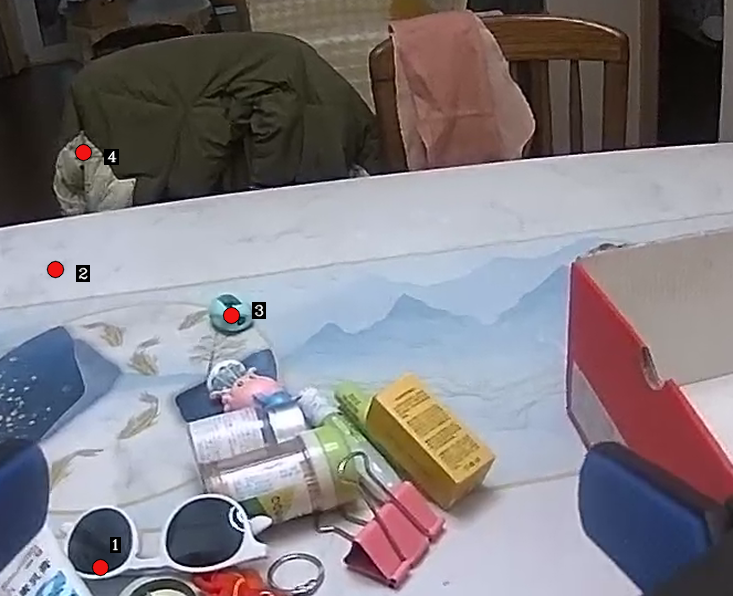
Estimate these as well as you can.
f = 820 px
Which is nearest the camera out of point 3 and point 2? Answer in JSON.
{"result": "point 3"}
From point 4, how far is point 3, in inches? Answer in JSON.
{"result_in": 38.0}
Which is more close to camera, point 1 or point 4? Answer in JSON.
{"result": "point 1"}
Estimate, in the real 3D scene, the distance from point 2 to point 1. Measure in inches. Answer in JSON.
{"result_in": 16.5}
